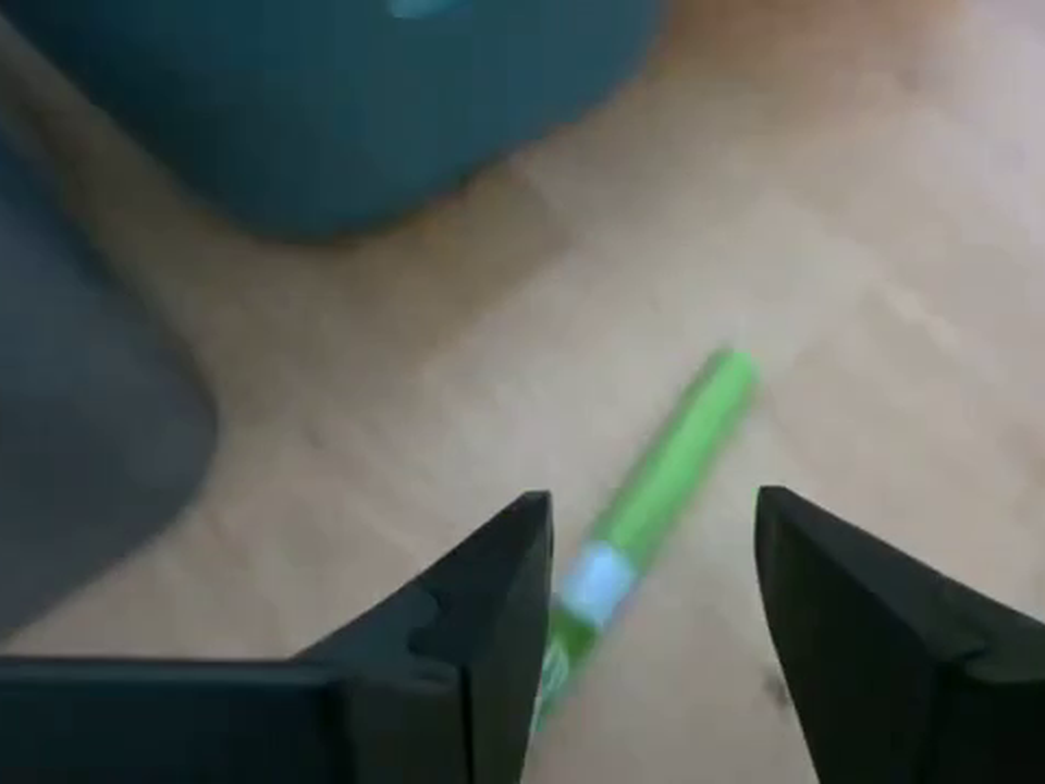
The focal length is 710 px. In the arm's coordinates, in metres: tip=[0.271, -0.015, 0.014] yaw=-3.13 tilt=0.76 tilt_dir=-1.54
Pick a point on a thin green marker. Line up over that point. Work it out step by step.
Thin green marker: at (643, 519)
Going straight down, the gripper lands at: (637, 550)
Error right in the image ≈ 0.002 m
Error up in the image ≈ 0.006 m
Image right, in the arm's axes = (cos(yaw), sin(yaw)) = (cos(-3.13), sin(-3.13)) = (-1.000, -0.012)
Image up, in the arm's axes = (-sin(yaw), cos(yaw)) = (0.012, -1.000)
Move = error right × image right + error up × image up = 0.002 × (-1.000, -0.012) + 0.006 × (0.012, -1.000) = (-0.002, -0.006) m
Goal = tip + move = (0.271, -0.015) + (-0.002, -0.006) = (0.269, -0.021) m
Distance to move = √((-0.002)² + (-0.006)²) = 0.006 m
Lined up to begin with (within 0.02 m)? 0.006 < 0.02, so yes
